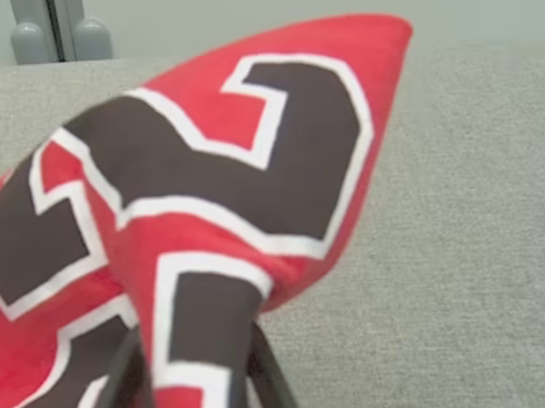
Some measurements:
The depth of the point at (120, 71) is 0.40 m.
The point at (168, 18) sits 0.77 m from the camera.
The range from the camera to the point at (320, 141) is 0.10 m.
Seen from the camera, the point at (476, 18) lies at a depth of 0.80 m.
The image puts the point at (204, 179) at a depth of 0.09 m.
From the viewpoint of this photo, the point at (150, 169) is 0.10 m away.
